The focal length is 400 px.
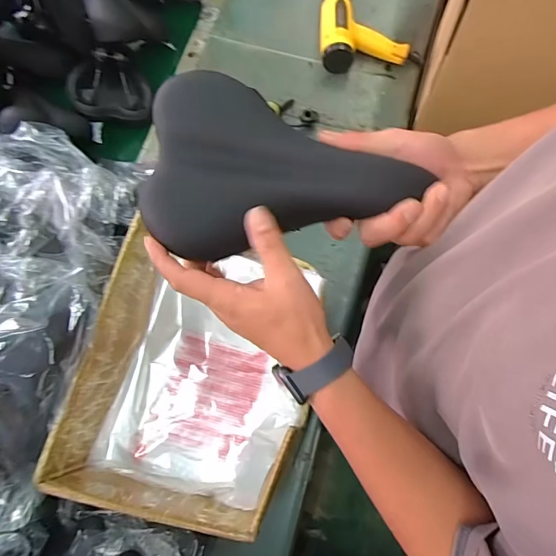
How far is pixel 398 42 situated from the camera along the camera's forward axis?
2.974ft

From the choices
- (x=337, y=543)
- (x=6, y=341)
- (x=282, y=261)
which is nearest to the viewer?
(x=282, y=261)

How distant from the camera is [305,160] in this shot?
1.120 feet

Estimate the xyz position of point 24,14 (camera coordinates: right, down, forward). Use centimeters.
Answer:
(-49.9, -52.1, 84.5)

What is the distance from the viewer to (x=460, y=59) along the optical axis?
670 mm

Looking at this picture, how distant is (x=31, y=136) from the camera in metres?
0.760

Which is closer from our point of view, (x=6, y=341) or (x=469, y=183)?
(x=469, y=183)

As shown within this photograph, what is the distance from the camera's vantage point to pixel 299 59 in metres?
0.938

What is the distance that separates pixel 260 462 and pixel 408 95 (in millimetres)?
809

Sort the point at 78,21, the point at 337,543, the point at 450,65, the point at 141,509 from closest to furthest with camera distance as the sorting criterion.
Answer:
the point at 141,509 → the point at 450,65 → the point at 78,21 → the point at 337,543

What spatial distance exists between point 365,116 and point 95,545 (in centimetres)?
89.8

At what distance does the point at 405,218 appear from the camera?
0.334m

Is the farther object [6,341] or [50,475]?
[50,475]

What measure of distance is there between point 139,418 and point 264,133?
1.724 ft

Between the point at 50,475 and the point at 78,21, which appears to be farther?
the point at 78,21

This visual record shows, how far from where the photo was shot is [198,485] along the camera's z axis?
24.57 inches

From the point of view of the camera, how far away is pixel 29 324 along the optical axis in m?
0.483

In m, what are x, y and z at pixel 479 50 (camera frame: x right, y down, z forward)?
(0.330, -0.373, 0.654)

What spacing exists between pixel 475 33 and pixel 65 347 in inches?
29.91

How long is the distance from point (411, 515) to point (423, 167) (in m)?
0.291

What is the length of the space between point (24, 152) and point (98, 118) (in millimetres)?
175

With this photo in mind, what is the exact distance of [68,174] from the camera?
765 millimetres

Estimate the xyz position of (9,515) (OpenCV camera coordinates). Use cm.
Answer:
(-32.9, 29.2, 50.5)
